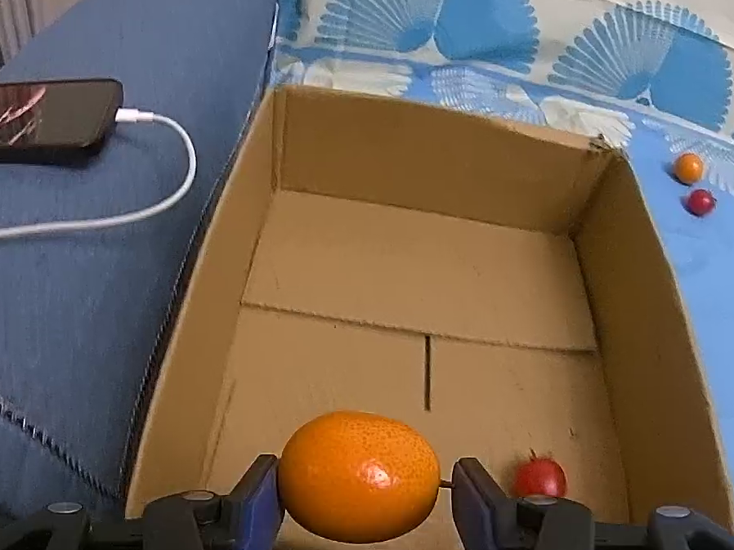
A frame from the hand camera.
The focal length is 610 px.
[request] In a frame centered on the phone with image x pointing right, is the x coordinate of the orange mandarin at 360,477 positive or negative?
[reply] Positive.
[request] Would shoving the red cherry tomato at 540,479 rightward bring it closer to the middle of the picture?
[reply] No.
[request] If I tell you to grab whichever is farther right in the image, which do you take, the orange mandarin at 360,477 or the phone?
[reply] The orange mandarin.
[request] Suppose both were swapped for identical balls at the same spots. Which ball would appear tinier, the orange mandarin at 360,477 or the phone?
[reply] The phone.
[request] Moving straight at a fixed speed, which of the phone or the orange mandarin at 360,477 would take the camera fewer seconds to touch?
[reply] The orange mandarin.
